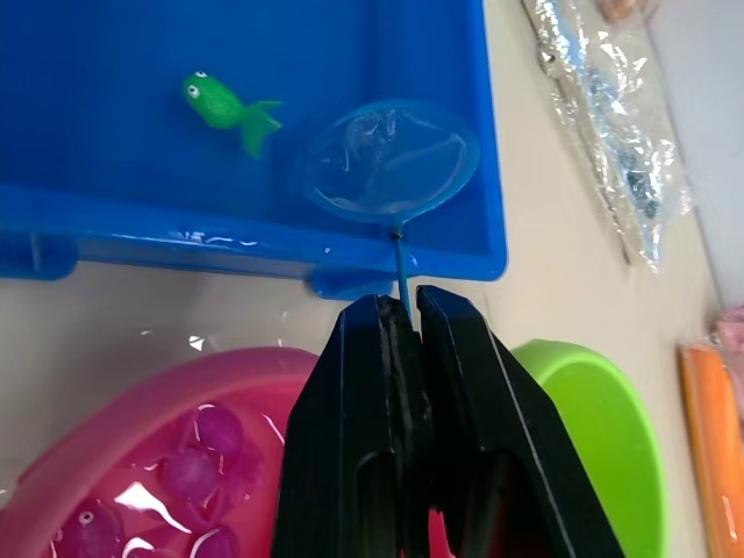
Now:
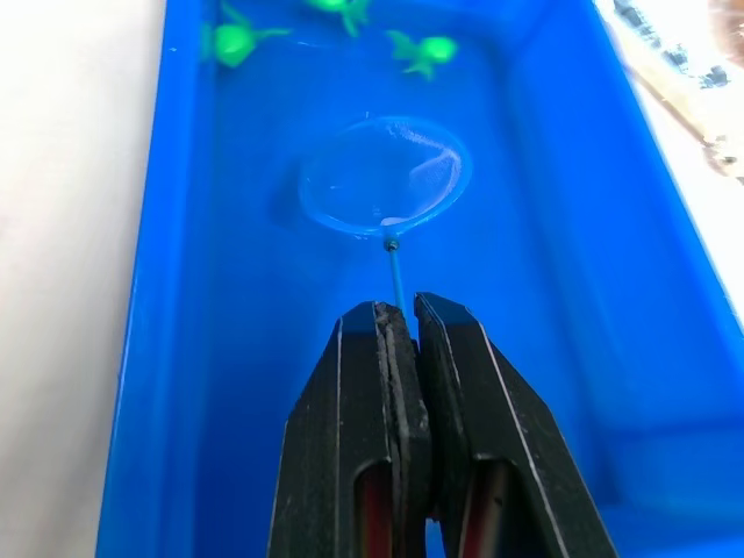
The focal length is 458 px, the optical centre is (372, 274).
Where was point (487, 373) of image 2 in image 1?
on the gripper
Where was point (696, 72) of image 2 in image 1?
out of view
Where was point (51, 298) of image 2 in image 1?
out of view
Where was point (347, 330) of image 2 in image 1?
on the gripper
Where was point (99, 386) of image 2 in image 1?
out of view
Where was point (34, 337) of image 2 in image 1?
out of view
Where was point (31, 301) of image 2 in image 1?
out of view
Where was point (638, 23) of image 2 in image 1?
out of view
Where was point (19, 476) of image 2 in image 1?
out of view
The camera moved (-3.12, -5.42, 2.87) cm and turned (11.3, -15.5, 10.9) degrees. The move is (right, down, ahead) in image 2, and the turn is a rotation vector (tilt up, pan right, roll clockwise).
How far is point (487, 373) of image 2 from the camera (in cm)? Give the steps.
Match in image 1: it moves with the camera, so can't triangulate
Depth by eye ≈ 6.6 cm
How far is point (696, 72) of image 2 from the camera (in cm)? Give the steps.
Match in image 1: out of view, so can't triangulate
Depth by eye ≈ 33.5 cm
